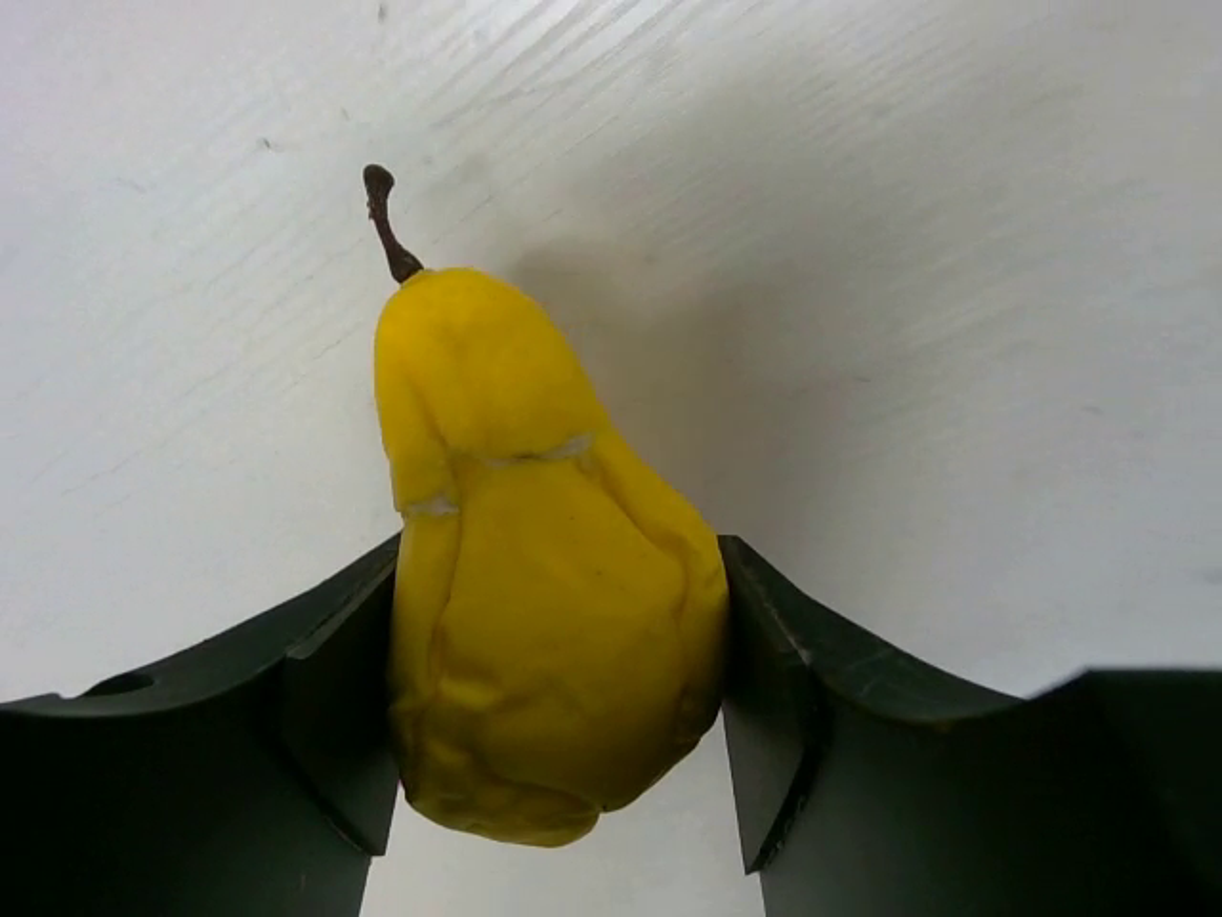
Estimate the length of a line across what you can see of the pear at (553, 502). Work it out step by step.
Actual size ~ 4.3 cm
Edge pixels: (397, 510), (680, 496)
Size in pixels = sqrt((680 - 397)**2 + (510 - 496)**2) = 283 px
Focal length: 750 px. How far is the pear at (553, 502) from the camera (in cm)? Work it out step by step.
Depth = focal length * actual size / size in pixels = 750 * 4.3 / 283 = 11.4 cm
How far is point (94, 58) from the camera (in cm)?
14.8
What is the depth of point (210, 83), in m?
0.147
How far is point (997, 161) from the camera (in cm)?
13.5
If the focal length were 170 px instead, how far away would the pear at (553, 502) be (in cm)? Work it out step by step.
Depth = focal length * actual size / size in pixels = 170 * 4.3 / 283 = 2.6 cm
